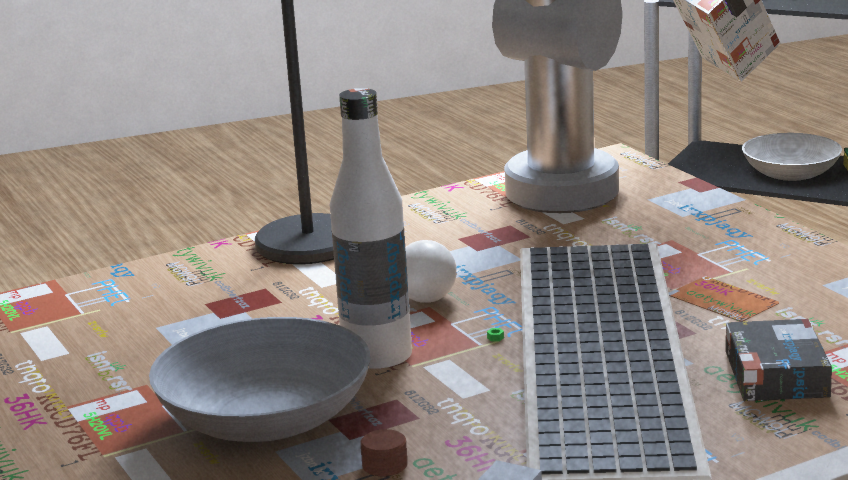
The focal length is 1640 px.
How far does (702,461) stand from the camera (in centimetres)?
117.4

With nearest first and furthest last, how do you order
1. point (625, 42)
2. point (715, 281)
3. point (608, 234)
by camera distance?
1. point (715, 281)
2. point (608, 234)
3. point (625, 42)

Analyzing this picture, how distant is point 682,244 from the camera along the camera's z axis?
1.58m

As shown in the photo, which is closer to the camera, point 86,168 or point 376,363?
point 376,363

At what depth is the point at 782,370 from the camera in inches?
50.08

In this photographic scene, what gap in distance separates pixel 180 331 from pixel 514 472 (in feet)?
1.44

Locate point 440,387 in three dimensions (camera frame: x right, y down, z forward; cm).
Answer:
(1.3, 12.0, 133.4)

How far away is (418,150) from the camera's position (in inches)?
165.53

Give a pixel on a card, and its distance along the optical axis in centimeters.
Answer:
(723,298), 146.1 centimeters

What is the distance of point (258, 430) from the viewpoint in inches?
48.00

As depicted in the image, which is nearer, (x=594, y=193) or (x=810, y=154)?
(x=594, y=193)

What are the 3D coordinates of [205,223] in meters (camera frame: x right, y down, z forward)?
(-0.508, -0.038, 3.808)

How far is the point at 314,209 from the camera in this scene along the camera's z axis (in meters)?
3.85

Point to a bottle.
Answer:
(369, 237)

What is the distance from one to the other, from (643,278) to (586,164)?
9.72 inches

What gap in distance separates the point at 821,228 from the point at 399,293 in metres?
2.38

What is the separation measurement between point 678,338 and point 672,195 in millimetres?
368

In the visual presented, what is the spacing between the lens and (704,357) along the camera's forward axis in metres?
1.36

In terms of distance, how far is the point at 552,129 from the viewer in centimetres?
166.7
